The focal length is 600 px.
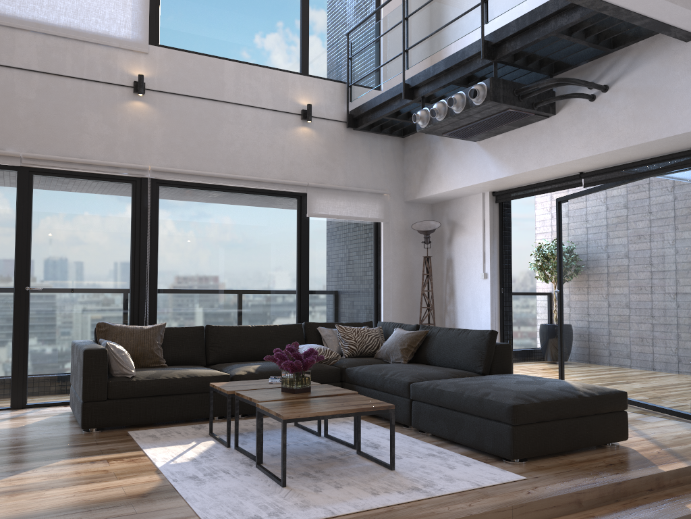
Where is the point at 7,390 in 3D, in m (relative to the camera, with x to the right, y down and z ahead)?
(-2.82, 1.02, 4.99)

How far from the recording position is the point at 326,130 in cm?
649

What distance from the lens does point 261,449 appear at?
11.0 feet

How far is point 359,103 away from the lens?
6.71 m

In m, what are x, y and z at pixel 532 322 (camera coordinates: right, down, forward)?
(2.94, 0.84, 9.39)

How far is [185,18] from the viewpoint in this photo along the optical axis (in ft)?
19.2

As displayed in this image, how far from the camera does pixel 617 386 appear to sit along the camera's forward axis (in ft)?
18.2

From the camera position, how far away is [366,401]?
3.35 meters

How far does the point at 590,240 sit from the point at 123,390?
14.9 ft

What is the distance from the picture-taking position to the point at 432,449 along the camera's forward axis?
3.67 meters

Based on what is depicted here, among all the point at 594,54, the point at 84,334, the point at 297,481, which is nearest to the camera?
the point at 297,481

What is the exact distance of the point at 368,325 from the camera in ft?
20.0

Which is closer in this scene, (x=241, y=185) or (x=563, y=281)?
(x=241, y=185)

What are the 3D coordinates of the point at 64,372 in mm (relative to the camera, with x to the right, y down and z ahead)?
(-2454, 907, 5225)

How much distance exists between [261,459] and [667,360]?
139 inches

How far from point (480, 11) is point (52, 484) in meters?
4.39

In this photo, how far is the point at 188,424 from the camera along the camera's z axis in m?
4.41

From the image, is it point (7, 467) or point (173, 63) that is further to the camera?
point (173, 63)

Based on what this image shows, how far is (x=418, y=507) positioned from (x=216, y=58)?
4794 mm

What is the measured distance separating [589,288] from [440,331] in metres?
1.86

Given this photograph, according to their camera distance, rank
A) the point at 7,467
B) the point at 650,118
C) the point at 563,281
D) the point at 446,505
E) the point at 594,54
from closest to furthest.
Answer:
the point at 446,505 → the point at 7,467 → the point at 650,118 → the point at 594,54 → the point at 563,281

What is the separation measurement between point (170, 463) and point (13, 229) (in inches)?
114

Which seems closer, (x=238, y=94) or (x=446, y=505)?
(x=446, y=505)
